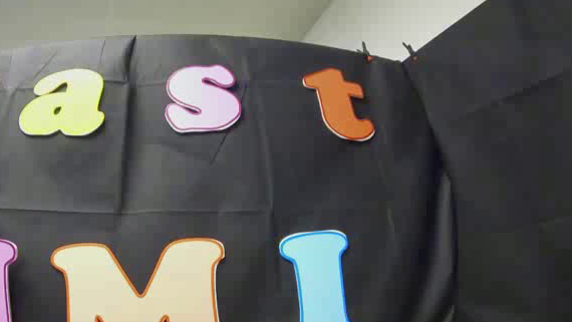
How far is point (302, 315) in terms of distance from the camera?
1.904 ft

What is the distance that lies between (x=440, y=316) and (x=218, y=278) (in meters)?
0.619

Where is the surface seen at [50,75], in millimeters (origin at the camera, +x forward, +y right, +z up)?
(722, -640, 321)

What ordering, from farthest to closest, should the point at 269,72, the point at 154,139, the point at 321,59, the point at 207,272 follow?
the point at 321,59 > the point at 269,72 > the point at 154,139 > the point at 207,272

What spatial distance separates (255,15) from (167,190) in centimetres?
266.5

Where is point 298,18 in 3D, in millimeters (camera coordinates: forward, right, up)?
(2978, 236, 1626)

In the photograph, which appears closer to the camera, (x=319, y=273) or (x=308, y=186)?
(x=319, y=273)

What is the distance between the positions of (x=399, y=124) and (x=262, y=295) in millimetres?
786

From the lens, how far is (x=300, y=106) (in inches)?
37.56

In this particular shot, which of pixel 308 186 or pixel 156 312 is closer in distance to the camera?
pixel 156 312

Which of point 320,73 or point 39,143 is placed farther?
point 320,73

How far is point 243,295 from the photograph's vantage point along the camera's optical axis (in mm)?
573

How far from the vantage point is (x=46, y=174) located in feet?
1.852

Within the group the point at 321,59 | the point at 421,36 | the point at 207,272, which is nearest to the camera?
the point at 207,272

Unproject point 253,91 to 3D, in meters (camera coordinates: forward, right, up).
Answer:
(0.934, -0.086, 0.233)

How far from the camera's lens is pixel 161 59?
0.893m

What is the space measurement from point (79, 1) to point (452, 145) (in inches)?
103.44

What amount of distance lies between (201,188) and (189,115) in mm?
241

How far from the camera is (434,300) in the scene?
72.1 cm

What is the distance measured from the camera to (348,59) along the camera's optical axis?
1.253 meters

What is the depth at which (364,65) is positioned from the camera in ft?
4.160

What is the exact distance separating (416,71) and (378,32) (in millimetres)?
889

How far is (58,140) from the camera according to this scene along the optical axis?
2.027 ft
